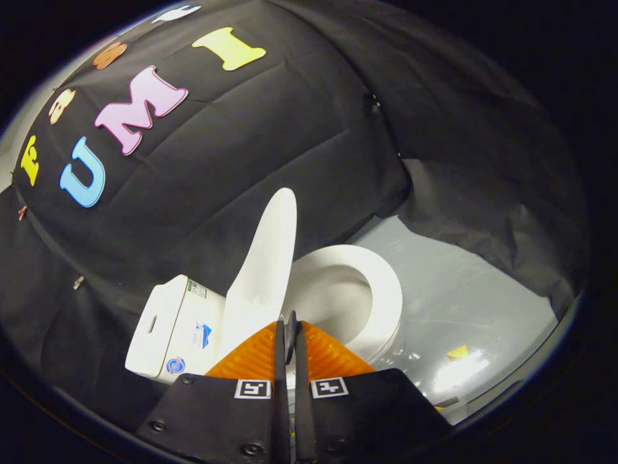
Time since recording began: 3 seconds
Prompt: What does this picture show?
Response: It shows a wide-angle view of a gripper in front of a white toilet, with colorful letters on black sheeting behind it.

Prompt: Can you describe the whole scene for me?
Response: A white toilet with its lid raised stands in front of black sheeting that has colorful letters stuck to it. A gripper with orange fingers and black-and-white square markers reaches in from the bottom of the view. The floor beside the toilet is grey and shiny.

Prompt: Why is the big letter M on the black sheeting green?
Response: The letter M is actually pink, not green.

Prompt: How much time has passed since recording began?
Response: 3 seconds have passed since recording began.

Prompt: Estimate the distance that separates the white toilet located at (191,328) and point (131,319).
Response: 996 millimetres

